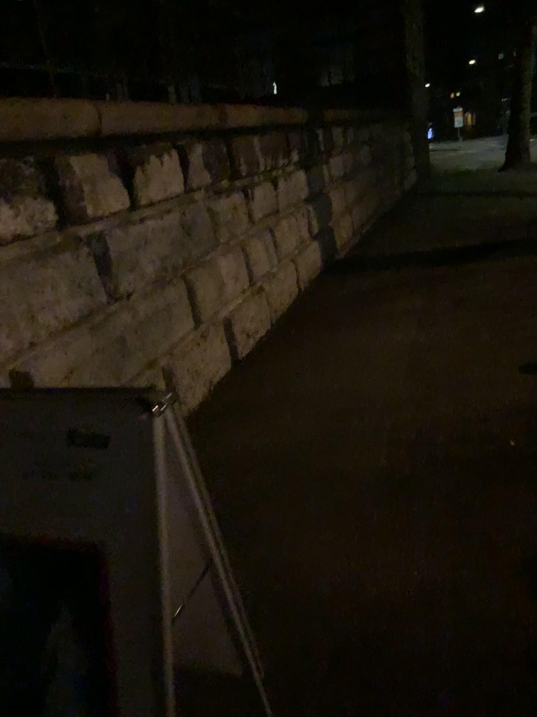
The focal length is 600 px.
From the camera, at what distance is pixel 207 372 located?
425cm

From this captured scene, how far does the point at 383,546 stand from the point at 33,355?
168 centimetres

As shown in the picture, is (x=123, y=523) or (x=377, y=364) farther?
(x=377, y=364)

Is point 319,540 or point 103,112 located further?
point 103,112

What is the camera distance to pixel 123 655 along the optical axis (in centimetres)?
104

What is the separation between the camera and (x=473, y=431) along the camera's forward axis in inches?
126

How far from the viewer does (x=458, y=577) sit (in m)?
2.16

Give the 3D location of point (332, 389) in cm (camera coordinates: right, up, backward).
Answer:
(44, -26, -402)

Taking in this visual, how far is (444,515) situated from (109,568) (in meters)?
1.84

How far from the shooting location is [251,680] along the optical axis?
1.61 m

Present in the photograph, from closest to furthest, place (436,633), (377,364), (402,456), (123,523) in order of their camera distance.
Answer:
(123,523)
(436,633)
(402,456)
(377,364)

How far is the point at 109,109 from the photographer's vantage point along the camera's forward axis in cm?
315

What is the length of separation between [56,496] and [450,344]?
3932 millimetres

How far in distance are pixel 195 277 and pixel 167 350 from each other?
73 cm

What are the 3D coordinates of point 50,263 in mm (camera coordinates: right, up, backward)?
(-1011, 407, -2787)

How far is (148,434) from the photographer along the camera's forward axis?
3.35ft

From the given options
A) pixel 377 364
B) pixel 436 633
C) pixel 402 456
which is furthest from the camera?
pixel 377 364

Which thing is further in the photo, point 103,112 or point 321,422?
point 321,422

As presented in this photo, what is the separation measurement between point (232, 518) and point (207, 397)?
1.52m

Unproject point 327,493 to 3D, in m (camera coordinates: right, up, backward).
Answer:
(0.28, -0.67, -2.81)

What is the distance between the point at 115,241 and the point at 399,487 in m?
2.00

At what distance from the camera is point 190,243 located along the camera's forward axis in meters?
4.19

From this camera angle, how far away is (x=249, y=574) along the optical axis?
2.30 m
